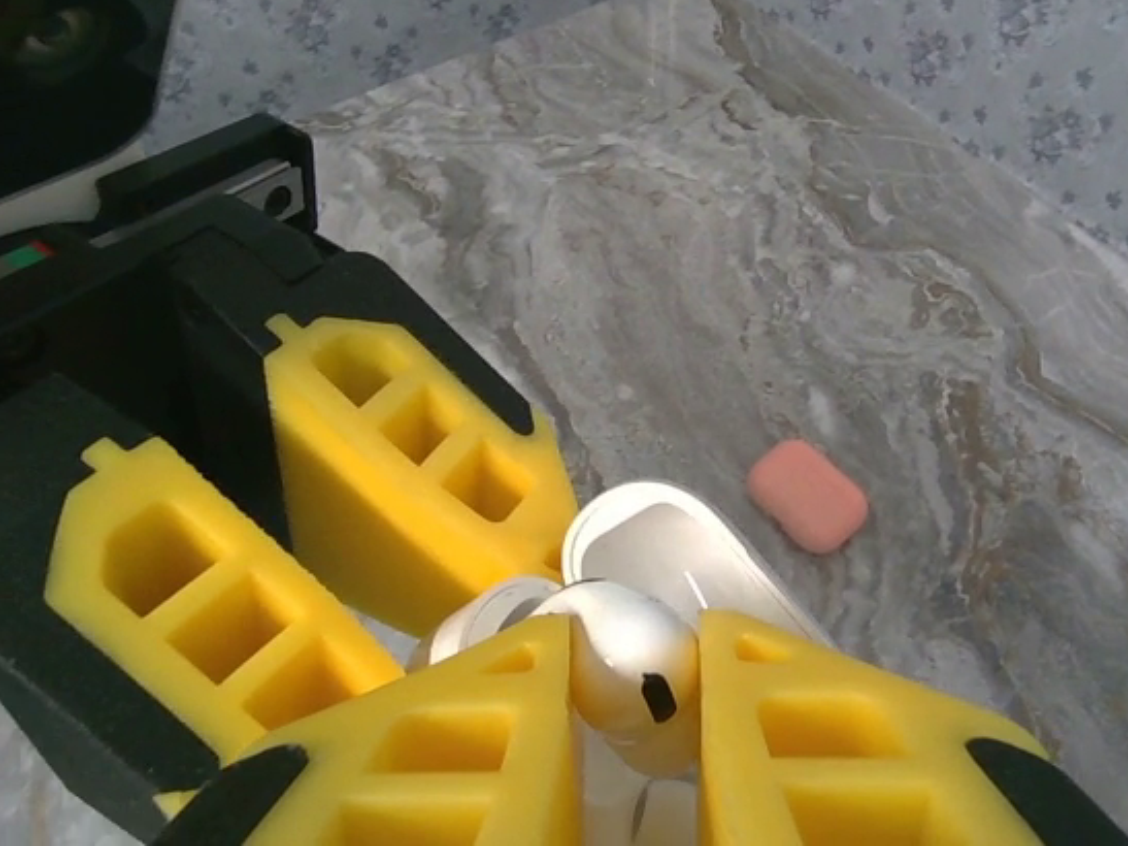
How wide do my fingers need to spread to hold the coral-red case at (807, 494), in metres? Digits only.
0.061
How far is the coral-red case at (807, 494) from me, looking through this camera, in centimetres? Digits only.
41.2
